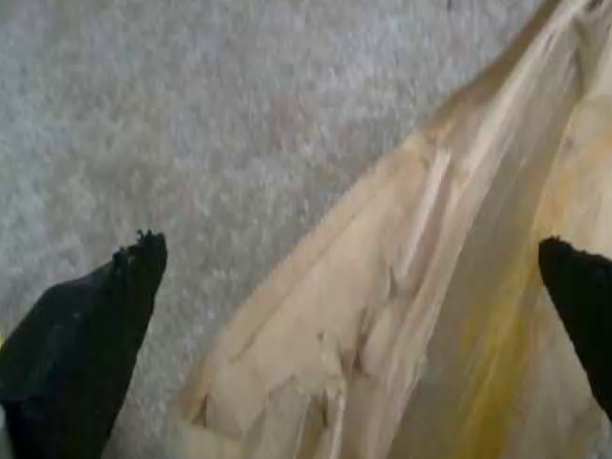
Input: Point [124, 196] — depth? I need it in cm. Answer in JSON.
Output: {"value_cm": 20.1}
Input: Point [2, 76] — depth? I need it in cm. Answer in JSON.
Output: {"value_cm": 24.2}
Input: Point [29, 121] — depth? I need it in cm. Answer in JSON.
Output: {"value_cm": 22.7}
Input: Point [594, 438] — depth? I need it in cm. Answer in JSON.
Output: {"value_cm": 13.7}
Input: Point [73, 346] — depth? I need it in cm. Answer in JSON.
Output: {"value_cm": 8.0}
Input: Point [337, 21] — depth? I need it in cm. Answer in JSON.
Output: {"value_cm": 22.0}
